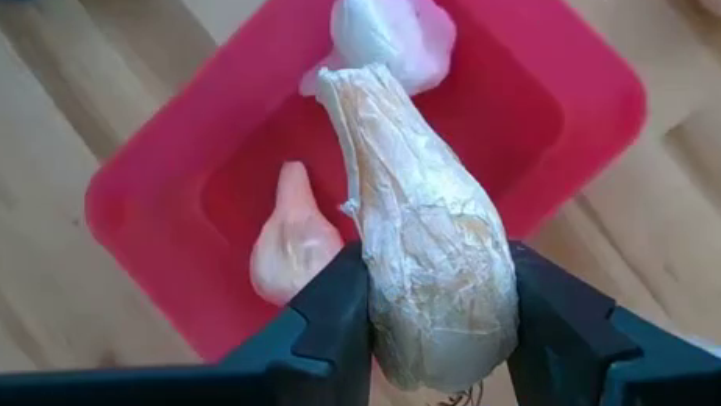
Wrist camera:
What's the z-distance of the pink-red basket seen at 578,100 from the camera?
A: 0.55 m
B: 0.23 m
C: 0.85 m
D: 0.35 m
Answer: B
What depth does the camera see the surface at 562,216 at?
A: 0.23 m
B: 0.11 m
Answer: A
How much is the distance from the wooden bench seen at 17,83 to the surface at 651,64?
A: 0.32 m
B: 0.20 m
Answer: A
How far back from the lens is the wooden bench seen at 17,83?
A: 0.28 m
B: 0.17 m
Answer: A
Work out how far the white garlic bulb seen at 414,247 is from the camera's viewpoint.
A: 0.12 m
B: 0.09 m
C: 0.24 m
D: 0.17 m
Answer: B
